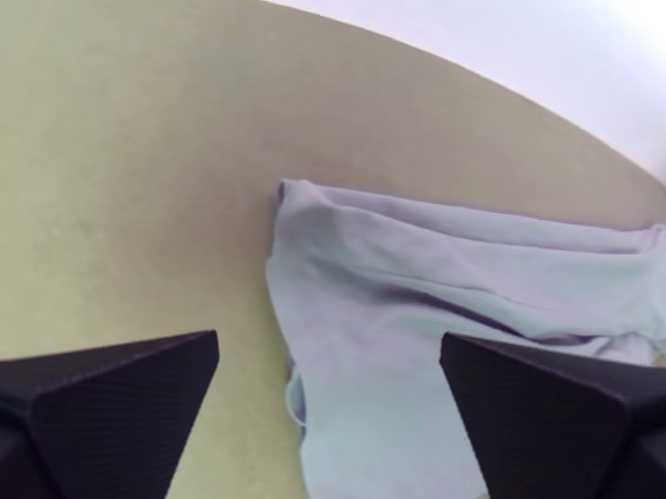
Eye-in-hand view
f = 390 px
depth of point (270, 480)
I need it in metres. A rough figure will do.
It's 0.16 metres away.
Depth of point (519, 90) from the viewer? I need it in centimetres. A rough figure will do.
38 centimetres, roughly.
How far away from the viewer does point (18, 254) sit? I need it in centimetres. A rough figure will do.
The camera is 14 centimetres from point (18, 254).
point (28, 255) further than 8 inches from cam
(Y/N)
N
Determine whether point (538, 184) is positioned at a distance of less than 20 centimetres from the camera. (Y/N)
N
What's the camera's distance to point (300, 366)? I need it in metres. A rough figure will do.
I'd say 0.18 metres.
